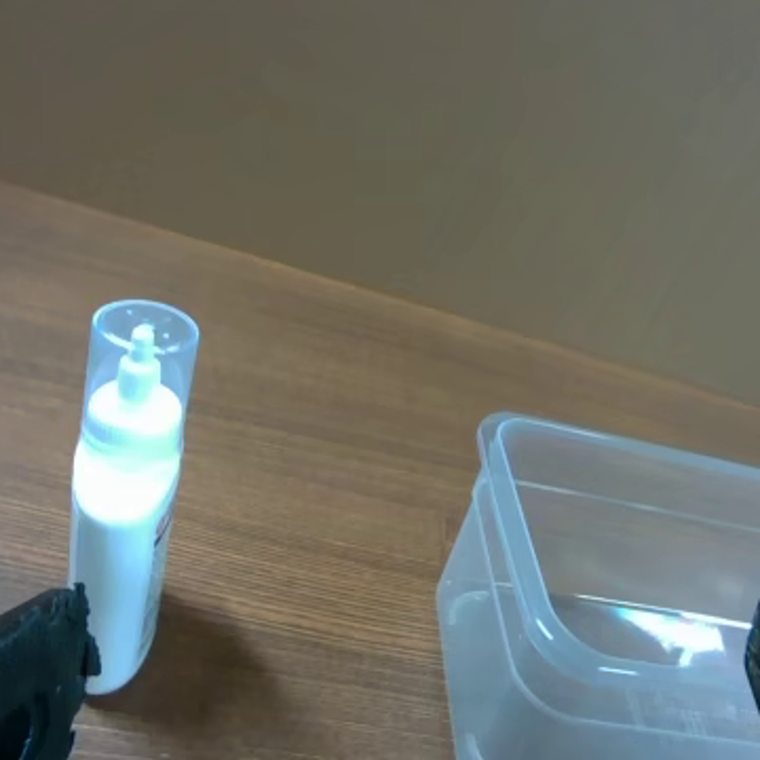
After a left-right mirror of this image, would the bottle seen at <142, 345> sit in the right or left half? right
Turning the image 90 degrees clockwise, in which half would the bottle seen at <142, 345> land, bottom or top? top
